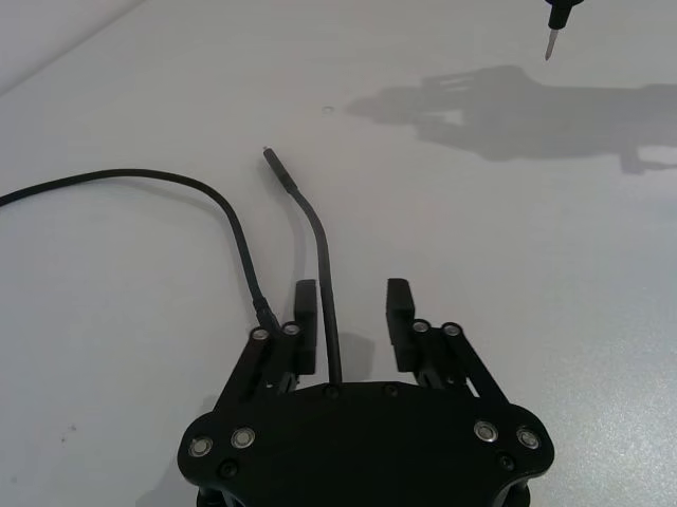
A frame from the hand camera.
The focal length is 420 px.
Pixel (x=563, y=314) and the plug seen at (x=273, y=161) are 17.5 cm apart.
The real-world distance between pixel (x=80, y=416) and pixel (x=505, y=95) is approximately 30.2 cm.
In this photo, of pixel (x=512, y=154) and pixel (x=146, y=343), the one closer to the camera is pixel (x=146, y=343).
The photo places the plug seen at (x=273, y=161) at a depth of 25.0 cm.
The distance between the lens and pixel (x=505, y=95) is 28.0 cm.
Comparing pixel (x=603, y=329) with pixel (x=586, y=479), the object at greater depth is pixel (x=603, y=329).
